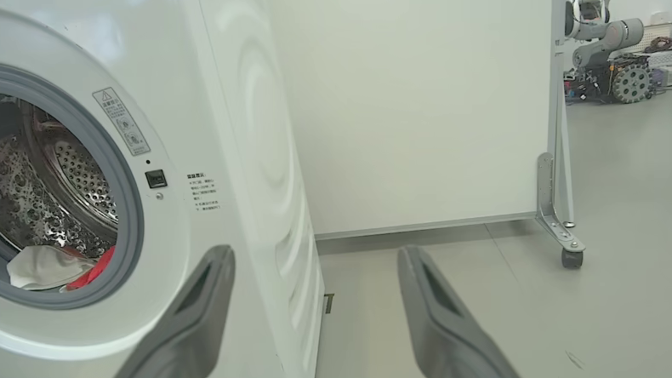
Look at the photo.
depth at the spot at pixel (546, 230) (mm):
1154
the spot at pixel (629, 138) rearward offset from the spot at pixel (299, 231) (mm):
969
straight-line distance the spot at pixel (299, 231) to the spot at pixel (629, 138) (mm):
1599
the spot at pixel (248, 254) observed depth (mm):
484
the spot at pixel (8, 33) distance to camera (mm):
419
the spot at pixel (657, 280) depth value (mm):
878
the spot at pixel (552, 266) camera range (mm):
983
